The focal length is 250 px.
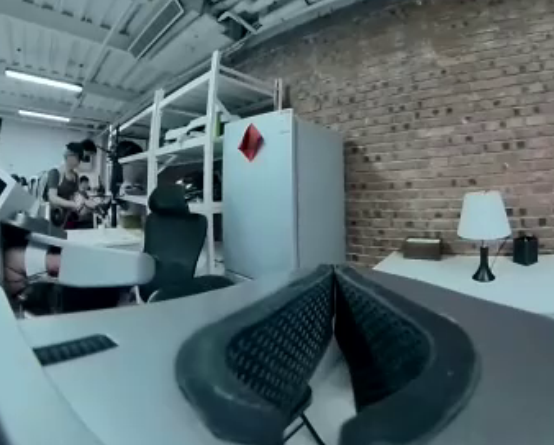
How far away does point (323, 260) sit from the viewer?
139.0 cm

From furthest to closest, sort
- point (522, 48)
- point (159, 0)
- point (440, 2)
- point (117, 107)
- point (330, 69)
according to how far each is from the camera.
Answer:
point (117, 107), point (159, 0), point (330, 69), point (440, 2), point (522, 48)

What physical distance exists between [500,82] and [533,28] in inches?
16.26

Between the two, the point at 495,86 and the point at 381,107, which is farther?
the point at 381,107

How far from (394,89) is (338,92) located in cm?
41.9

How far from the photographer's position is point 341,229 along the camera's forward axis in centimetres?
153.7

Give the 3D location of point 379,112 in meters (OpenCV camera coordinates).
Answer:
(0.639, -0.676, 1.354)

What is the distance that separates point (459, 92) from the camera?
0.996m

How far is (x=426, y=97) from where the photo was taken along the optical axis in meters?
1.130

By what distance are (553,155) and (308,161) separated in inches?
51.21

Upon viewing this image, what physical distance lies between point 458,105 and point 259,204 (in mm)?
1225

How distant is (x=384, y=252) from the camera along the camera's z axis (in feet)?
4.878

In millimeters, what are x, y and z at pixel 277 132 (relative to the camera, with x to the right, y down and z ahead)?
(-6, -423, 1133)

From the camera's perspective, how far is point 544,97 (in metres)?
0.687

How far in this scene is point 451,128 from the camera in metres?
1.076

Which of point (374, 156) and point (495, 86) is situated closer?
point (495, 86)

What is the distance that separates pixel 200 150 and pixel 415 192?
4.721ft

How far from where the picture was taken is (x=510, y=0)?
2.032 feet

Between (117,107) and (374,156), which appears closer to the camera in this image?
(374,156)

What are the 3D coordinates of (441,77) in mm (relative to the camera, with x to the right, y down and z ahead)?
(940, -794, 1042)

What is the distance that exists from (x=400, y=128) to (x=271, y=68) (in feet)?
4.430

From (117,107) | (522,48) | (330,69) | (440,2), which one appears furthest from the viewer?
(117,107)

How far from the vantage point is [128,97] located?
4.290 meters
